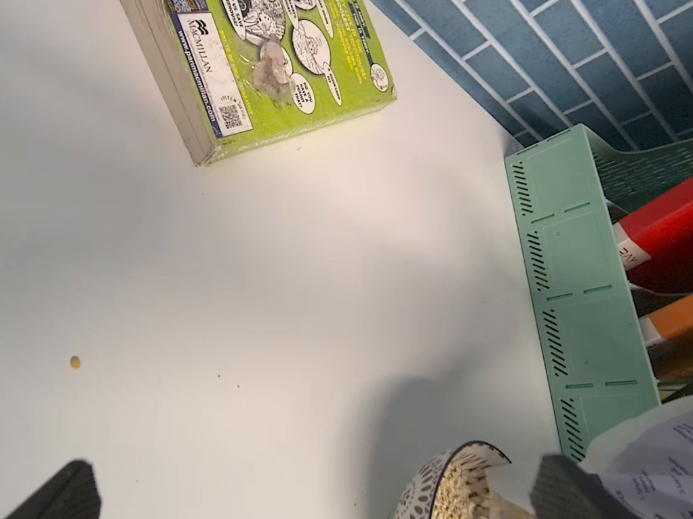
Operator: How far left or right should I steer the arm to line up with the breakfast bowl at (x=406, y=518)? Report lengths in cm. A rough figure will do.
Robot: 5cm right
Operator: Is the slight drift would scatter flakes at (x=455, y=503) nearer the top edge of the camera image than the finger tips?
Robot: no
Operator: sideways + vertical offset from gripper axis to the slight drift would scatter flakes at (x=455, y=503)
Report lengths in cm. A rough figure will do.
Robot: 8cm right, 16cm down
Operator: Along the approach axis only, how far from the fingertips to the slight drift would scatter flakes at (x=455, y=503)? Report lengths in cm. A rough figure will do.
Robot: 9cm
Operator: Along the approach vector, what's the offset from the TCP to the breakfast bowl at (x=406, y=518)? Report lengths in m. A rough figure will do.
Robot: 0.09m
